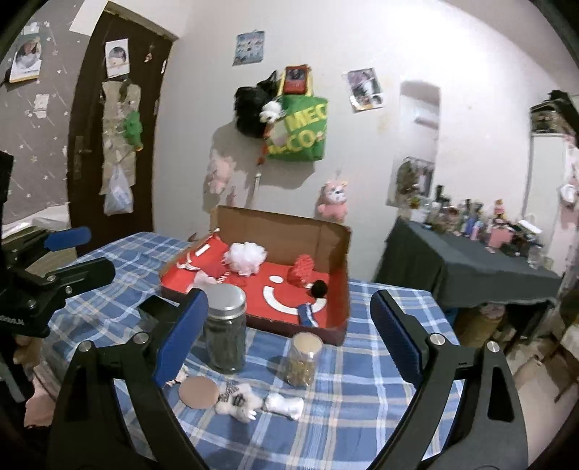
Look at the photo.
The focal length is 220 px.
[request] Which sits in front relative to the camera, the spot at (393,406) or the spot at (134,240)?
[reply] the spot at (393,406)
[request] Please determine how far apart the spot at (327,203) and the spot at (134,240) are. Use centimetres.
[reply] 102.7 cm
[request] In this picture, how far from the camera is the spot at (327,203)? Use centimetres.
[reply] 129.5 cm
